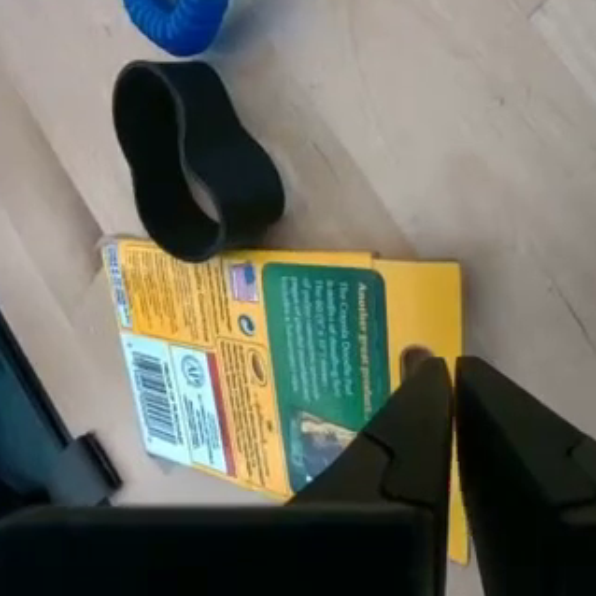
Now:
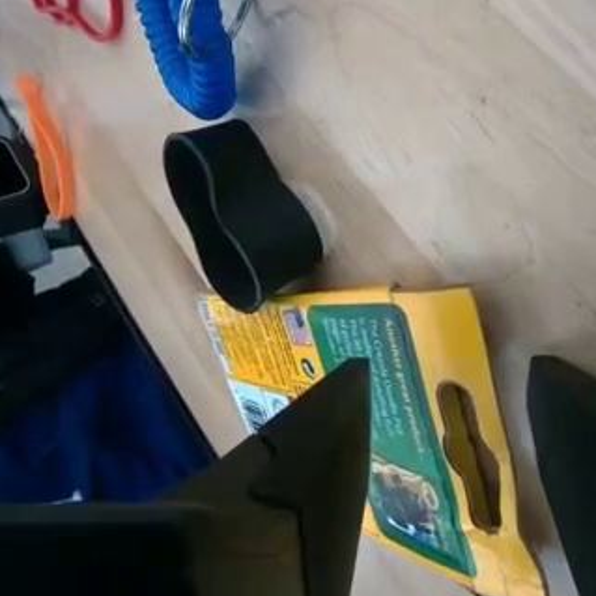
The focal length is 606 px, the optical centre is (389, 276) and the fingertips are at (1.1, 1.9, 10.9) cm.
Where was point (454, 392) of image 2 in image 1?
[416, 356]
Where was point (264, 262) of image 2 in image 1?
[233, 211]
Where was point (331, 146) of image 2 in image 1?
[318, 111]
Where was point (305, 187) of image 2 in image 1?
[274, 145]
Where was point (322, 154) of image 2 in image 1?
[303, 116]
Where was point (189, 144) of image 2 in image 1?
[161, 77]
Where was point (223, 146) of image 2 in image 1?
[200, 87]
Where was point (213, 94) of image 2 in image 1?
[197, 30]
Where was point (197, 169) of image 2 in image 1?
[163, 104]
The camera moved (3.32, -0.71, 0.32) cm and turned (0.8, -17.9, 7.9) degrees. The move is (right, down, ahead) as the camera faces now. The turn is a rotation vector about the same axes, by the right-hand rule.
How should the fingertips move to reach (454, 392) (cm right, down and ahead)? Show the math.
Same point in image 1: (416, 356)
Lens distortion: small
With the camera's turn undone = (416, 356) rotated by (-0.8, 17.9, -7.9) degrees = (627, 352)
Disparity in x = 627 − 454 = 173 px
Pixels from centre = 627 − 389 = 238 px
Depth = (focal length × move right − pixels from centre × move ahead) ÷ disparity = (606 × 3.32 − 238 × 0.32) ÷ 173 = (2011.92 − 76.16) ÷ 173 = 1935.76 ÷ 173 = 11.2 cm
Right of the camera = (x − centre x) × depth ÷ focal length = (454 − 389) × 11.2 ÷ 606 = 1.2 cm
Down from the camera = (y − centre y) × depth ÷ focal length = (392 − 276) × 11.2 ÷ 606 = 2.1 cm
From the fingertips = (right, down, depth) − fingertips = (1.2, 2.1, 11.2) − (1.1, 1.9, 10.9) = (0.1, 0.2, 0.3) cm
If I closed now, would that point be between the fingertips? yes
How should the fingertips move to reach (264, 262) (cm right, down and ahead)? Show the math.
Same point in image 1: (233, 211)
Lens distortion: small
With the camera's turn undone = (233, 211) rotated by (-0.8, 17.9, -7.9) degrees = (419, 230)
Disparity in x = 419 − 264 = 155 px
Pixels from centre = 419 − 389 = 30 px
Depth = (focal length × move right − pixels from centre × move ahead) ÷ disparity = (606 × 3.32 − 30 × 0.32) ÷ 155 = (2011.92 − 9.6) ÷ 155 = 2002.32 ÷ 155 = 12.9 cm
Right of the camera = (x − centre x) × depth ÷ focal length = (264 − 389) × 12.9 ÷ 606 = -2.7 cm
Down from the camera = (y − centre y) × depth ÷ focal length = (262 − 276) × 12.9 ÷ 606 = -0.3 cm
From the fingertips = (right, down, depth) − fingertips = (-2.7, -0.3, 12.9) − (1.1, 1.9, 10.9) = (-3.8, -2.2, 2.0) cm
If I closed now, would that point be between the fingertips? no
